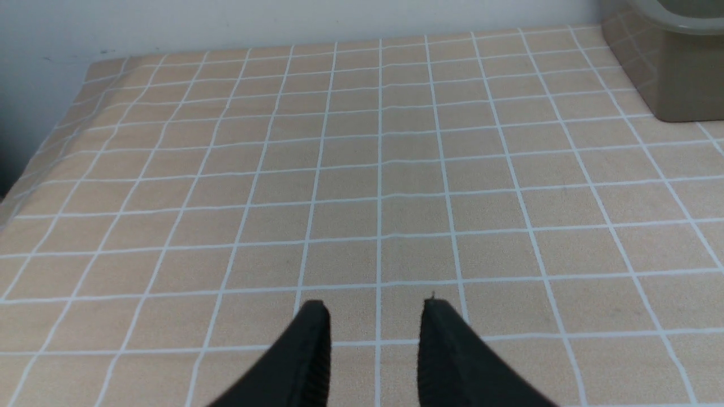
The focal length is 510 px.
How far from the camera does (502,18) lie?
54.5cm

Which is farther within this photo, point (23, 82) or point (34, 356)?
point (23, 82)

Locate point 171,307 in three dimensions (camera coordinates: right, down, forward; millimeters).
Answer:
(-115, 58, 304)

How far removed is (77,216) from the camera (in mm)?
378

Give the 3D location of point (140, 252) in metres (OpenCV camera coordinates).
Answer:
(-0.149, 0.029, 0.343)

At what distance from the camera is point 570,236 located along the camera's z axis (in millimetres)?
316

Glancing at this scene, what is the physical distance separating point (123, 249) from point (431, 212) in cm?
20.9

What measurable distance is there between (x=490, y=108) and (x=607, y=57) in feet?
0.451

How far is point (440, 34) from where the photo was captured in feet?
1.833

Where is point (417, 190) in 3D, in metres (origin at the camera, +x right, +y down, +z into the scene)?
(0.038, -0.013, 0.361)

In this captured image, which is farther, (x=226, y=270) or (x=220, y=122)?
(x=220, y=122)

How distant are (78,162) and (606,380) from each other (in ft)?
1.368

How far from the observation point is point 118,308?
30.7 cm

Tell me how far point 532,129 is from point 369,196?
14.5 cm

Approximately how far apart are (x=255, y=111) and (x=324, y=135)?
80 mm

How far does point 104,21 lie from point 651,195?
563 mm

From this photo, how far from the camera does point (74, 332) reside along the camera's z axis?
297mm

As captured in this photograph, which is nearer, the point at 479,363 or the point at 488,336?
the point at 479,363

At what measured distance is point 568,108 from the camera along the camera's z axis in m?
0.417

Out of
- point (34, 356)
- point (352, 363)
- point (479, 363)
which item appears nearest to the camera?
point (479, 363)

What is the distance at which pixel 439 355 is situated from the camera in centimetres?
9.6

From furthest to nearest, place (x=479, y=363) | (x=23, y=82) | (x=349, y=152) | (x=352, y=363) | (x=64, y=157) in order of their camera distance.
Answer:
(x=23, y=82)
(x=64, y=157)
(x=349, y=152)
(x=352, y=363)
(x=479, y=363)

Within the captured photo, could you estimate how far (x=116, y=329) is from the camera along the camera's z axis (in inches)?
11.68
